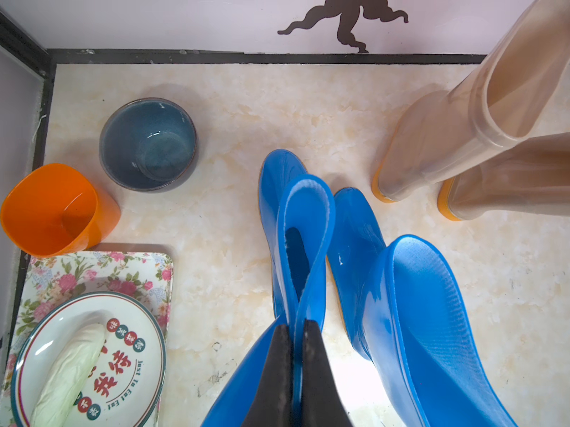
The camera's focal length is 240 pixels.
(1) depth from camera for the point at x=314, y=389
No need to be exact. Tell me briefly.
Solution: About 6 cm from the camera.
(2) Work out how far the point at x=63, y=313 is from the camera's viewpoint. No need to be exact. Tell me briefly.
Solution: It's about 36 cm away.
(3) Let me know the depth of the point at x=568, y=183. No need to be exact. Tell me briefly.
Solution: Looks like 29 cm.
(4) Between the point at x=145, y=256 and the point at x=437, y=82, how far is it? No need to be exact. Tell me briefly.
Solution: 64 cm
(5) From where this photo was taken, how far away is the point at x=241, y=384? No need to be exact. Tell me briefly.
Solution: 9 cm, roughly.
